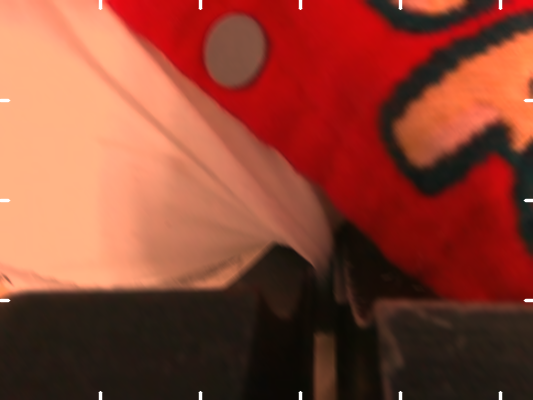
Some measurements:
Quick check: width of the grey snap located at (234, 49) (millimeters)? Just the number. 15
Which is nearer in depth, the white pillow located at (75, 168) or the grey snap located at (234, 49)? grey snap
